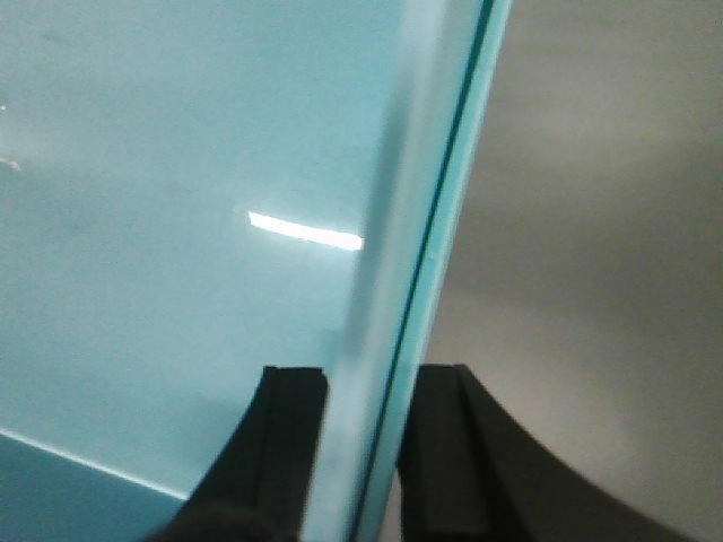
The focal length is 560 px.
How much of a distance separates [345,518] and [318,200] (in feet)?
0.40

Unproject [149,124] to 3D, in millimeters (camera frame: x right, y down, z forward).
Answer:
(-78, -47, 206)

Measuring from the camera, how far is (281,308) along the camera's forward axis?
0.21m

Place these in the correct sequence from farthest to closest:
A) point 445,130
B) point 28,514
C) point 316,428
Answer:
point 28,514
point 445,130
point 316,428

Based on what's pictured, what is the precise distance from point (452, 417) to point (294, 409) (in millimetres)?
27

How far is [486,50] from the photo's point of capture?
0.12 meters

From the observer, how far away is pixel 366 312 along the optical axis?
103mm

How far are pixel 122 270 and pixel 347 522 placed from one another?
148mm

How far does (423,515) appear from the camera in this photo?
0.08m

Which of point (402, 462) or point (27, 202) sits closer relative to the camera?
point (402, 462)

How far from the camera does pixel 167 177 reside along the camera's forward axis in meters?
0.21

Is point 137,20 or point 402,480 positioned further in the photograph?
point 137,20

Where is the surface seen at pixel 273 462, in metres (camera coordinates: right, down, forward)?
(-0.013, 0.031, 0.082)

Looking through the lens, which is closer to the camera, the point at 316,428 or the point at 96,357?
the point at 316,428

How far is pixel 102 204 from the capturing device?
0.21 meters

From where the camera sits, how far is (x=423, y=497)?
0.08 meters

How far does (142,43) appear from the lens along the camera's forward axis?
0.673 feet

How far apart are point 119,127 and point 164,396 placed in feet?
0.34

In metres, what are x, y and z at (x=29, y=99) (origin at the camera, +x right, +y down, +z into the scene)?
(-0.129, -0.060, 0.218)

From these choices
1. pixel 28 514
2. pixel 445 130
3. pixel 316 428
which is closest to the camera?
pixel 316 428

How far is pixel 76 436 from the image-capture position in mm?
218

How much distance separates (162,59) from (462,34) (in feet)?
0.46
